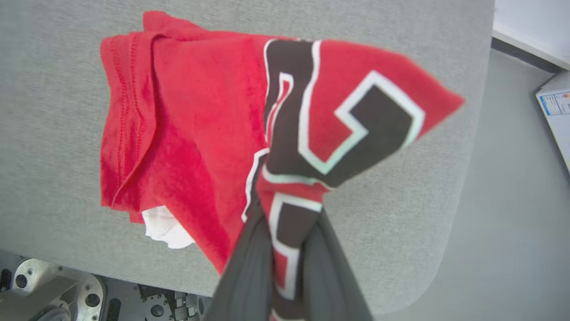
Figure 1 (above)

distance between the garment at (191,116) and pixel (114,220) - 14.3 cm
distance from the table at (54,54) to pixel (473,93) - 42.7 cm
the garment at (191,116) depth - 15.6 cm
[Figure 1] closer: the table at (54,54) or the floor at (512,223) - The table
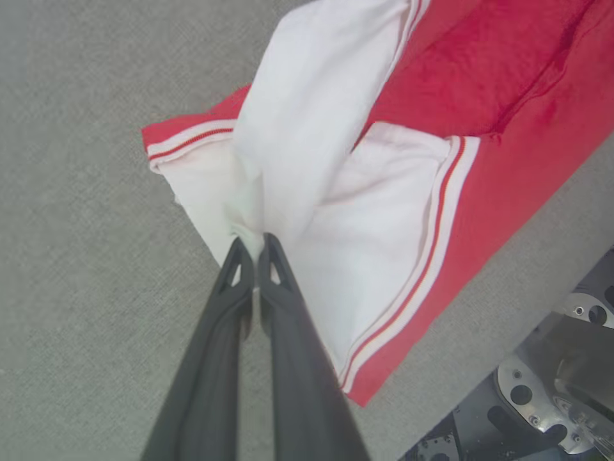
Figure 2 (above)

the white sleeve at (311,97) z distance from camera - 16.8 cm
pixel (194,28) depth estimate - 19.9 cm
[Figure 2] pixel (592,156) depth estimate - 22.9 cm
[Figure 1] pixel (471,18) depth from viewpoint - 23.9 cm
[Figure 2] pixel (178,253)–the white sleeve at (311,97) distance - 12.6 cm
